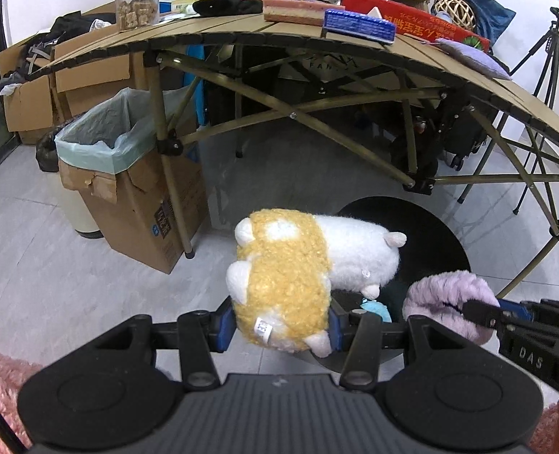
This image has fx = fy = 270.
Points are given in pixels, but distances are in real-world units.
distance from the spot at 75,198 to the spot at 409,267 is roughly 28.7 inches
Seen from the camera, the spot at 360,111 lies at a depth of 43.4 inches.
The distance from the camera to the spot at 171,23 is 11.9 inches.
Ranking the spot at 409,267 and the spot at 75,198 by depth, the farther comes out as the spot at 75,198.
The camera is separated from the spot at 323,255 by 6.1 inches.
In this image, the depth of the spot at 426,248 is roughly 15.1 inches.
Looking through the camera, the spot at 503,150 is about 10.4 inches away.
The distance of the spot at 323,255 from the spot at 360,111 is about 45.0 inches.
